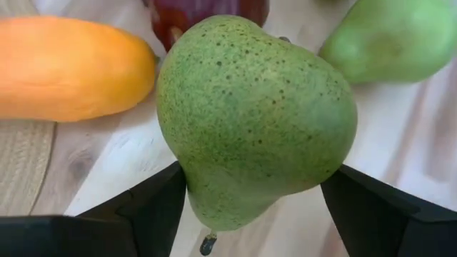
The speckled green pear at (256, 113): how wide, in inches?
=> 2.5
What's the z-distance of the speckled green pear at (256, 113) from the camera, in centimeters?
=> 6.4
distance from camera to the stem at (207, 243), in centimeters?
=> 16.2
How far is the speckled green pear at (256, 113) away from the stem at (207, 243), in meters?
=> 0.131
